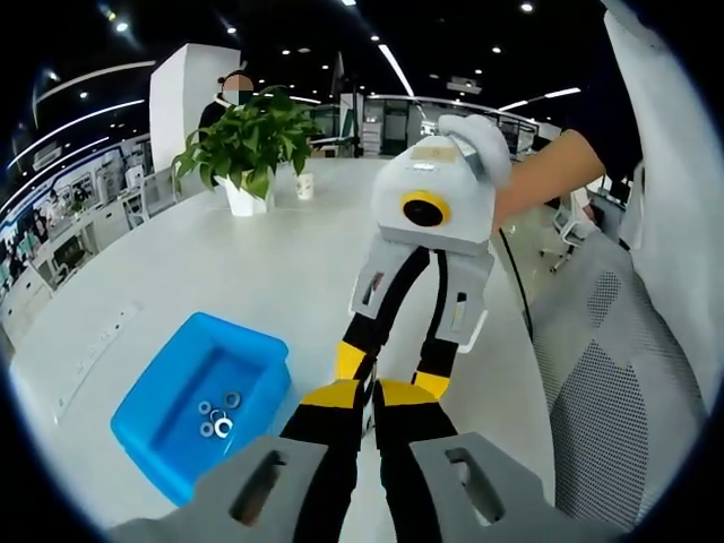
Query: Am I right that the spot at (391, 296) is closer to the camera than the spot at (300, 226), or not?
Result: Yes.
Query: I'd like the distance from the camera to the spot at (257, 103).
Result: Approx. 43.8 centimetres.
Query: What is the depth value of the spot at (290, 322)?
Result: Approx. 27.2 centimetres.
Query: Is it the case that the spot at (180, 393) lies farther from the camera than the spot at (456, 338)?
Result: Yes.
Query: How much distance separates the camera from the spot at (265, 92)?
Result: Approx. 41.1 centimetres.
